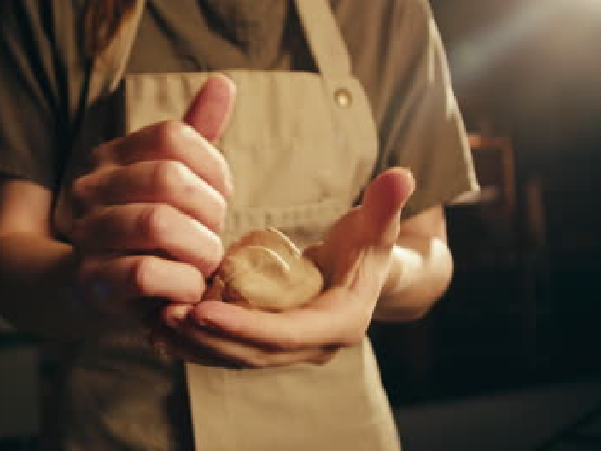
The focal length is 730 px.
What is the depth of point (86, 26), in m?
0.517
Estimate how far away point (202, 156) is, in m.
0.343
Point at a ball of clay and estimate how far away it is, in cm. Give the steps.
Location: (267, 274)
Opposite edges: (217, 272), (321, 275)
Apparent size = √((321 − 217)² + (275 − 272)²) = 104 px
Physical size ≈ 5.5 cm
Distance from the camera = focal length × physical size ÷ apparent size = 730 × 5.5 ÷ 104 = 38.6 cm
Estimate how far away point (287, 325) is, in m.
0.353
